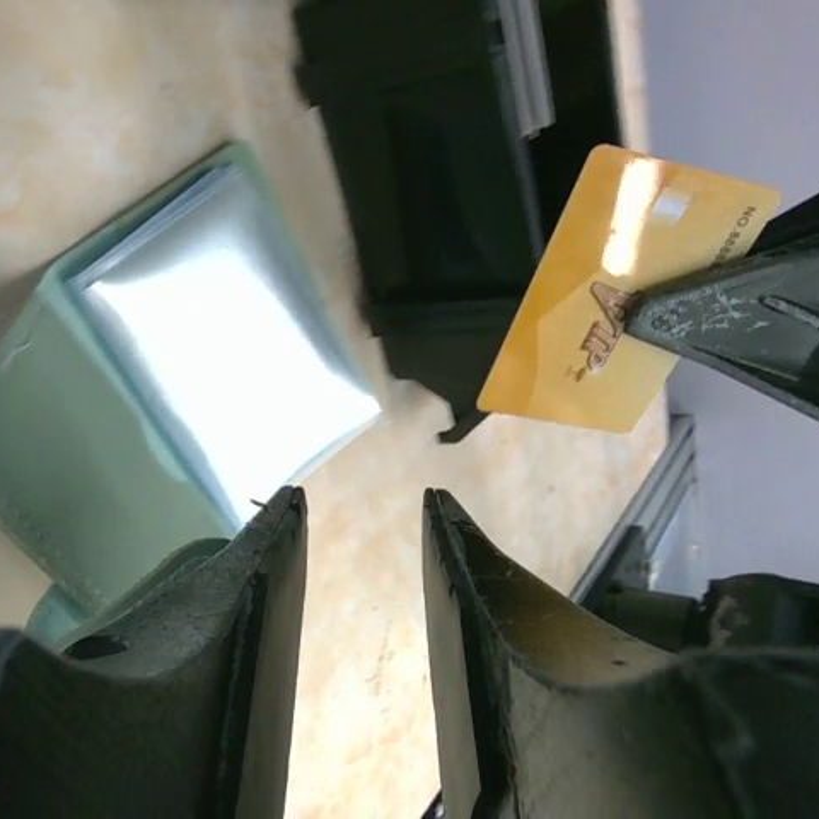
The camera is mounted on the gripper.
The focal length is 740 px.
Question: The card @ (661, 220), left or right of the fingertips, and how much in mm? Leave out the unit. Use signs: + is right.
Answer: 77

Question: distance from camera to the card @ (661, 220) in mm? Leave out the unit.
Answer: 190

